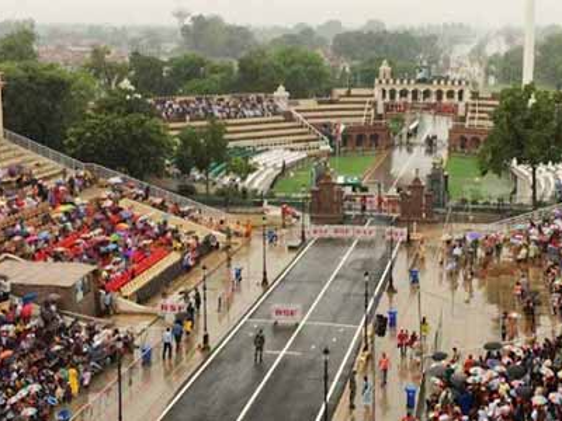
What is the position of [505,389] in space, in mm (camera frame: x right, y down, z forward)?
(5420, 4339, 26201)

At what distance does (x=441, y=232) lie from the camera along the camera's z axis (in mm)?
55426

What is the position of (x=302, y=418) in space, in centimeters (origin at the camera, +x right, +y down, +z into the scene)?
(60, 574, 3012)

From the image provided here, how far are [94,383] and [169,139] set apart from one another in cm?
3403

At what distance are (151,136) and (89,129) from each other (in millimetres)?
3448

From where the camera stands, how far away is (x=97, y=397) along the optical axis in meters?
31.2

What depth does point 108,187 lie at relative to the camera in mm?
55590

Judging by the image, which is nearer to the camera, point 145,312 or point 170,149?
point 145,312

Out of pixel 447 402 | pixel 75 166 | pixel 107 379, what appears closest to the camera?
pixel 447 402

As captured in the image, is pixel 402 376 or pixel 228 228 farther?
pixel 228 228

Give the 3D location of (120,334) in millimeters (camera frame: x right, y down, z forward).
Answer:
(-5186, 4021, 35791)

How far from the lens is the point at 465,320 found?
39.1 m

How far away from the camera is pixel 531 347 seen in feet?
101

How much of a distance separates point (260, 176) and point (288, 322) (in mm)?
41317

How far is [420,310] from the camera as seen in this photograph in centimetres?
4037

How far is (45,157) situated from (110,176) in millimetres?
3407

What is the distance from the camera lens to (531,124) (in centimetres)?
6028

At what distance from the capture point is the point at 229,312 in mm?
40900

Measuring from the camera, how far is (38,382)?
3052 cm

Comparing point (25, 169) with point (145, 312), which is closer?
point (145, 312)

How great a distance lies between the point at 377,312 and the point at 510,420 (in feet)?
51.4

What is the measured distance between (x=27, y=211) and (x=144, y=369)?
50.7 ft

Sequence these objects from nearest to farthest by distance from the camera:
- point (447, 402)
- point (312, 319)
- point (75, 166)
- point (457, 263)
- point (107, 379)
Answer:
point (447, 402) < point (107, 379) < point (312, 319) < point (457, 263) < point (75, 166)
